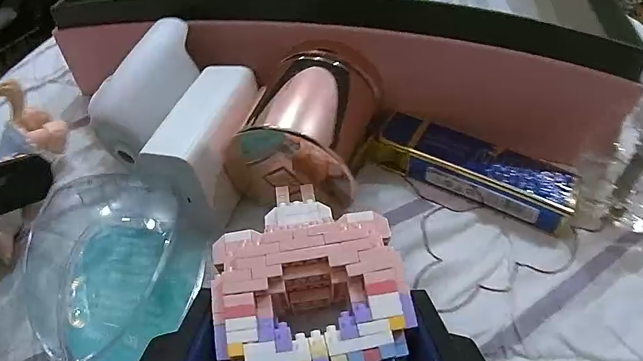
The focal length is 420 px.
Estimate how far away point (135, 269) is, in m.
0.138
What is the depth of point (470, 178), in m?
0.140
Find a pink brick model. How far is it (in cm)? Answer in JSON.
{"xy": [311, 267], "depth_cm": 10.7}
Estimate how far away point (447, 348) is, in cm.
8.6
